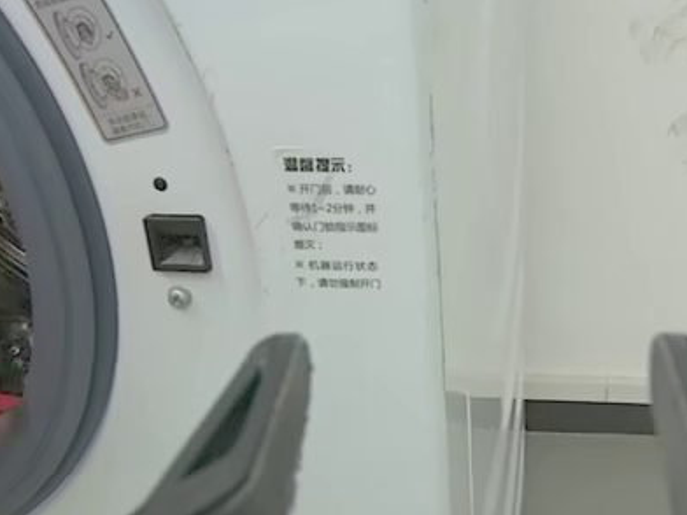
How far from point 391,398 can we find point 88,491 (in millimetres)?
164

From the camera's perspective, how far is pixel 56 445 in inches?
15.27

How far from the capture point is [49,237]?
1.119ft

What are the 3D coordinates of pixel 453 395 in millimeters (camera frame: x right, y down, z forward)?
(42, 52, 324)

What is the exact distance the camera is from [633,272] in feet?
2.905

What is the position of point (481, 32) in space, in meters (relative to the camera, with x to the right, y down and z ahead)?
(0.062, -0.101, 0.390)

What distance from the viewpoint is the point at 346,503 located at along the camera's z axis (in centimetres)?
33.9

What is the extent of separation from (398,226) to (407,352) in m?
0.048

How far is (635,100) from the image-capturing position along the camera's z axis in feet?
2.691

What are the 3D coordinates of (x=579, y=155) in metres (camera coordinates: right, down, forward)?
(0.237, -0.104, 0.856)

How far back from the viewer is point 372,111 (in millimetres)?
274

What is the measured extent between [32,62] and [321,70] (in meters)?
0.110

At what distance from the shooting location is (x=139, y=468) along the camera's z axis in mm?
384

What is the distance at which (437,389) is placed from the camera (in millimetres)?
311

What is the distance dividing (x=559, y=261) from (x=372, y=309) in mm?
642

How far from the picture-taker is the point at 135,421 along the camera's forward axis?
37.5 cm
